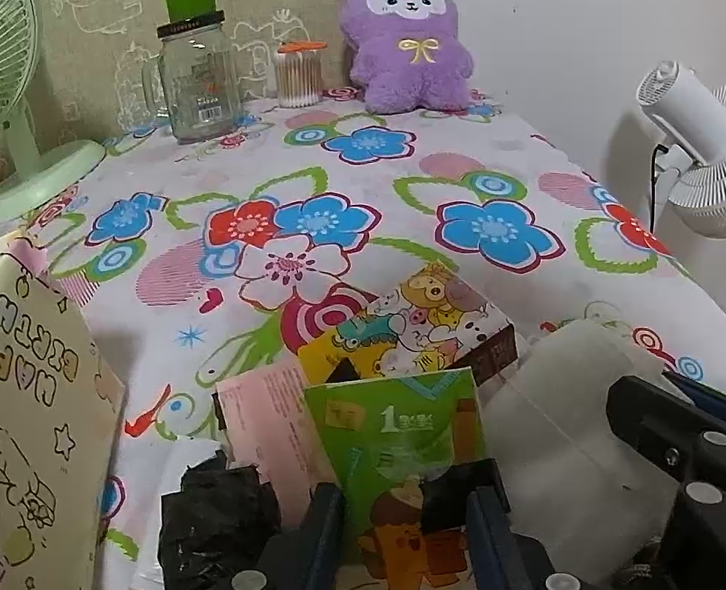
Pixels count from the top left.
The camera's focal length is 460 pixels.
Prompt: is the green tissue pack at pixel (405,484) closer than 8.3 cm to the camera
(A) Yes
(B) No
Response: (B) No

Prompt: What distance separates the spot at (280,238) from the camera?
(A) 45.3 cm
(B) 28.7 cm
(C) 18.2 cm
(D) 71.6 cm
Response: (B) 28.7 cm

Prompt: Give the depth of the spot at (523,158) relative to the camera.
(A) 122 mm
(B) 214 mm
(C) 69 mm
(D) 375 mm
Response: (D) 375 mm

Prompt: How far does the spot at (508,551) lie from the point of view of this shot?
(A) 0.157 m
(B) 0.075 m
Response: (B) 0.075 m

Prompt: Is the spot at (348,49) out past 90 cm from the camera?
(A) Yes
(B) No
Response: (B) No

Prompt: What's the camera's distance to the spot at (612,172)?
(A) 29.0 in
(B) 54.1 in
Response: (A) 29.0 in

